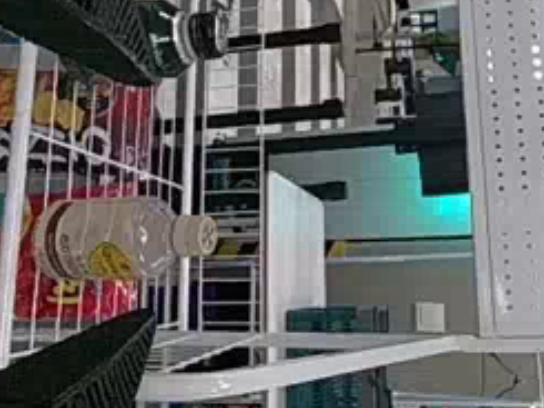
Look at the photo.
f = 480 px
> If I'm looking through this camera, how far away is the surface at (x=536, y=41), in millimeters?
approximately 493 mm
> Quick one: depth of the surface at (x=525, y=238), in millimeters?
approximately 454 mm
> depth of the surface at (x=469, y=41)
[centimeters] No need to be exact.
approximately 52 cm
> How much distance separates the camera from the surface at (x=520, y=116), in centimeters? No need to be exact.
approximately 48 cm
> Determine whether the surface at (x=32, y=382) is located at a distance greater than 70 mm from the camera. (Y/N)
Y
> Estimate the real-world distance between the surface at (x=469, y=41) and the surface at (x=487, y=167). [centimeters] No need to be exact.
approximately 15 cm
